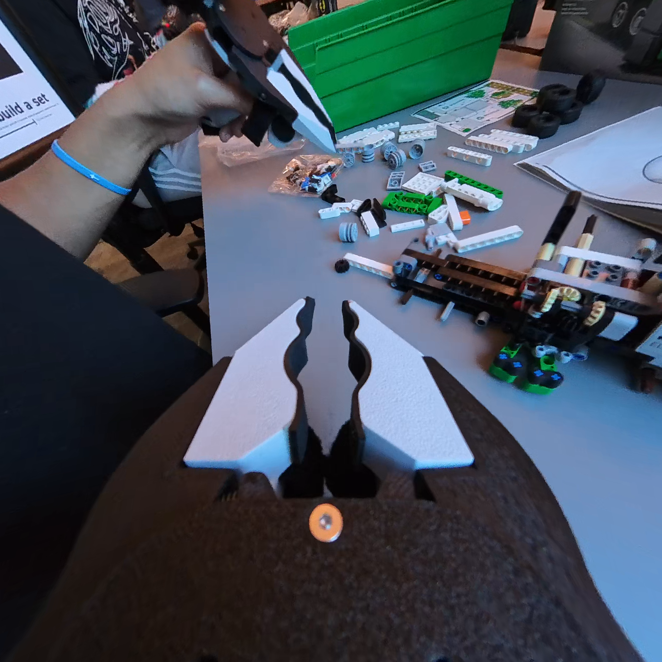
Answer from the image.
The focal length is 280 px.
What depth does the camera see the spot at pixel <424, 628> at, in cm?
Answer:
3.9
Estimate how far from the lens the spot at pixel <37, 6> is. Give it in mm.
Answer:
608
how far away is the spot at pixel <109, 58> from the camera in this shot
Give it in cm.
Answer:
72.5
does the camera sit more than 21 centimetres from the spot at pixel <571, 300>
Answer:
No.
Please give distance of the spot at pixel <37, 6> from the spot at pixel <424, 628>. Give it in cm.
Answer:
114.9
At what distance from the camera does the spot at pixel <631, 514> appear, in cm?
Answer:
12.9
